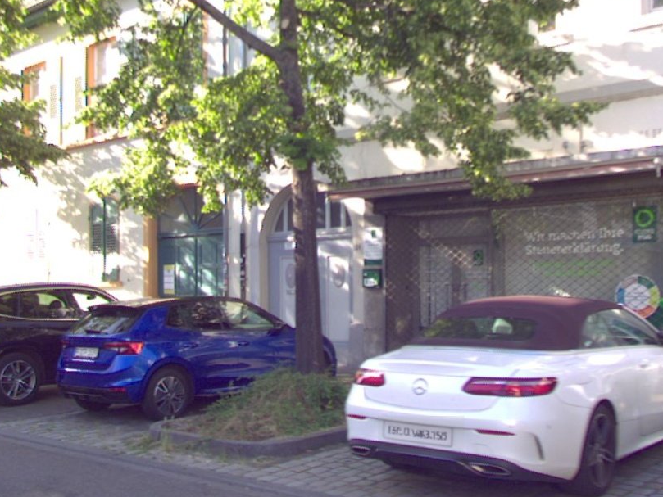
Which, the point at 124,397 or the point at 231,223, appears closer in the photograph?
the point at 124,397

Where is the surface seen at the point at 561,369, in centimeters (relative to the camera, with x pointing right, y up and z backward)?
(158, -81, -564)

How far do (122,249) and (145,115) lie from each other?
31.3 feet

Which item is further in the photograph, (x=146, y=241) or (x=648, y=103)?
(x=146, y=241)

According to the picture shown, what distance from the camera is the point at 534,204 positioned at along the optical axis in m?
12.8

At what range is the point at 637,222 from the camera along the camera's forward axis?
12625 mm

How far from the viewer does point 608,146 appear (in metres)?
12.2

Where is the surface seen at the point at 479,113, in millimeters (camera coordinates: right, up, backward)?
(1758, 1561, -9869)

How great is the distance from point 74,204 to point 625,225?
14.1 metres

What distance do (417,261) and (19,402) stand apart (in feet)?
23.8

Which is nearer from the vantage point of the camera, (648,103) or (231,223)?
(648,103)

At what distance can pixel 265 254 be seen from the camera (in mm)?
16837

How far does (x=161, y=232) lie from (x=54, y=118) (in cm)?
504

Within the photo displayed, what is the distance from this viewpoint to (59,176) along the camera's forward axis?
70.8ft

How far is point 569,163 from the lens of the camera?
11.0 metres

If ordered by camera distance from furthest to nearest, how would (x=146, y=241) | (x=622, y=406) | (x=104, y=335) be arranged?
(x=146, y=241)
(x=104, y=335)
(x=622, y=406)

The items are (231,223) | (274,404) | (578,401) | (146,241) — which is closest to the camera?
(578,401)

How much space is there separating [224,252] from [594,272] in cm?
807

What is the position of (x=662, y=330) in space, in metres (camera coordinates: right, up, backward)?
(3.00, -0.73, -7.51)

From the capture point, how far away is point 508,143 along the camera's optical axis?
377 inches

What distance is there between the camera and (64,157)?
18.7m

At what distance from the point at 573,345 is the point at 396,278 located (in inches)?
339

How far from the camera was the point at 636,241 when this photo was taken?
40.3 feet
